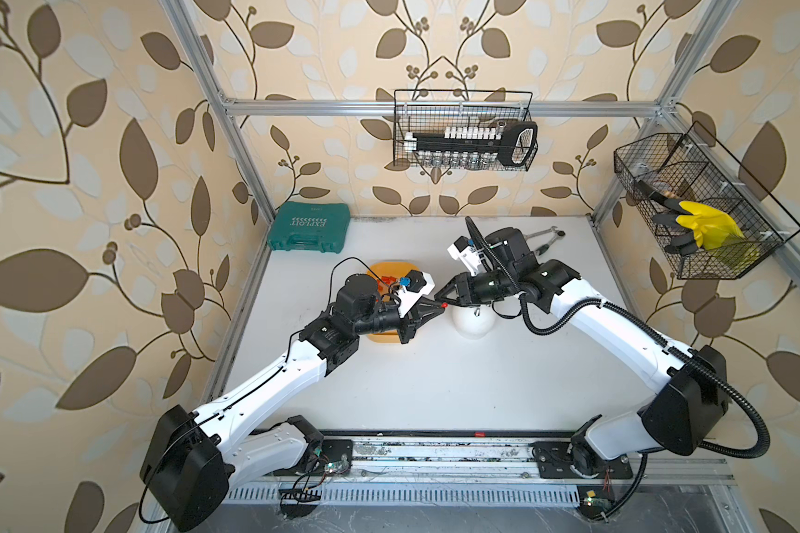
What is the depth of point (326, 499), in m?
0.706
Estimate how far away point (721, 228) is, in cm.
69.0
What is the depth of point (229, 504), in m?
0.704
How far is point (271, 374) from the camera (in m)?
0.493
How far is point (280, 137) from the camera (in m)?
1.024
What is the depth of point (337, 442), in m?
0.763
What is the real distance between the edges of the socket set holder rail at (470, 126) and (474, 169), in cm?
11.4
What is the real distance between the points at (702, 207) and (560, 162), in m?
0.474
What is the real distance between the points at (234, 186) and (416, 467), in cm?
92.0
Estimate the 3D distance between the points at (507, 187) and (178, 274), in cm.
98.2
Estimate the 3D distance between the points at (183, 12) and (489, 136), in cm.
75.5
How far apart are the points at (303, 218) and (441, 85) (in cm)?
61.1
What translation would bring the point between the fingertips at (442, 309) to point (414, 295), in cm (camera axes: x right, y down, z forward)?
-5.8, -4.0, -8.9
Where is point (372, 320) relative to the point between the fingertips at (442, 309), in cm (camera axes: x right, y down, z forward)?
-13.4, 0.5, -8.3
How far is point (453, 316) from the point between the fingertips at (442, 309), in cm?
22.0
